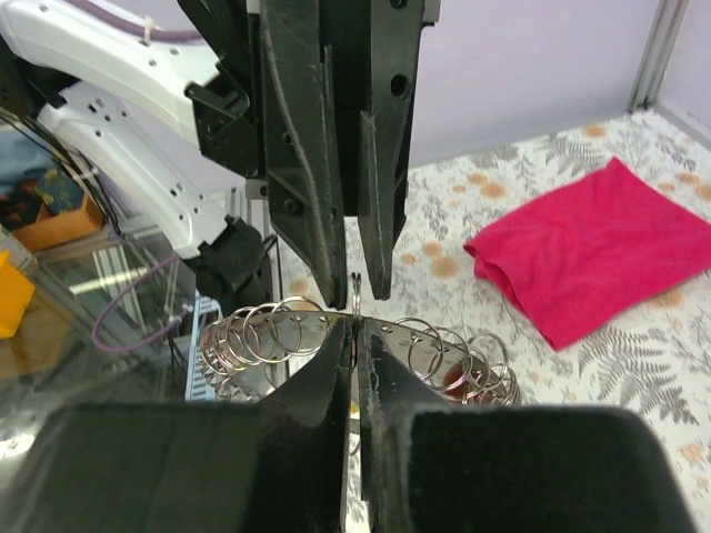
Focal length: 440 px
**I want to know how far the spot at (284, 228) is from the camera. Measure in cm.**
It's 18.7 cm away.

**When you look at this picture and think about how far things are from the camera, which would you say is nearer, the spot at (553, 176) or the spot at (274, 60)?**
The spot at (274, 60) is in front.

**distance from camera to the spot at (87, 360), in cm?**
Maybe 60.6 cm.

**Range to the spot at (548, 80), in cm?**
Depth: 77.8 cm.

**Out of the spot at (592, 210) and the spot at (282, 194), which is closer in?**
The spot at (282, 194) is nearer the lens.

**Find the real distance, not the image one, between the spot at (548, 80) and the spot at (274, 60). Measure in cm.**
Somewhere around 77.6 cm.

